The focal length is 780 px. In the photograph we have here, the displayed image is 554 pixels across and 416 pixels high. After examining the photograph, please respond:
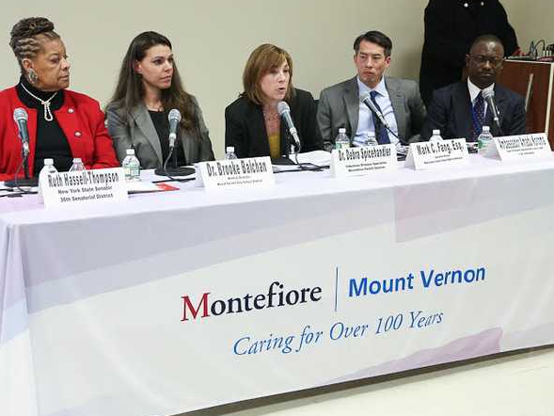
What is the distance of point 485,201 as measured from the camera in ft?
8.92

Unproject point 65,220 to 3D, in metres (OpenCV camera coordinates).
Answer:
(-0.57, 0.03, 2.07)

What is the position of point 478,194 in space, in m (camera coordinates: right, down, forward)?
(0.69, -0.05, 2.70)

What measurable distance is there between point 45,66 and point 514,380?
2034mm

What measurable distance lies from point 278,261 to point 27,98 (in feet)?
4.08

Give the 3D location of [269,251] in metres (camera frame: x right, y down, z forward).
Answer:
(-0.02, 0.13, 2.37)

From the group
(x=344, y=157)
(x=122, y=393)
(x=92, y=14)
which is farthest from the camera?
(x=92, y=14)

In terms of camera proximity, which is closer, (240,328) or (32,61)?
(240,328)

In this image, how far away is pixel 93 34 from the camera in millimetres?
4654

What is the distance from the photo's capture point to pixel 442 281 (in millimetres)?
2694

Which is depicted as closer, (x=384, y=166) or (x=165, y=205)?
(x=165, y=205)

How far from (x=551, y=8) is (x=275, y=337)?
4.52m

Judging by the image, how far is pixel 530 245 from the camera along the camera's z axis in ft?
9.28

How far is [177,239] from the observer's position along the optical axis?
7.34ft

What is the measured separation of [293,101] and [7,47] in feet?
6.25

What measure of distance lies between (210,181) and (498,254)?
3.55 feet

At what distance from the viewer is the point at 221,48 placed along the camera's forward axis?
5.08 m

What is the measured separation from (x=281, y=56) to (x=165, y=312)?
1512 mm

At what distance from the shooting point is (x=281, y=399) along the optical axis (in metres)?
2.59

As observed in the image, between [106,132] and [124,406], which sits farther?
[106,132]

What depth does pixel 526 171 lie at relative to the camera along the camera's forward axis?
277cm

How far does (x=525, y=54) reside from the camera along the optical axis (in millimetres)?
6187

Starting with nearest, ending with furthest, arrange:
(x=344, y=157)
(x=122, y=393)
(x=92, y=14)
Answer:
(x=122, y=393) < (x=344, y=157) < (x=92, y=14)
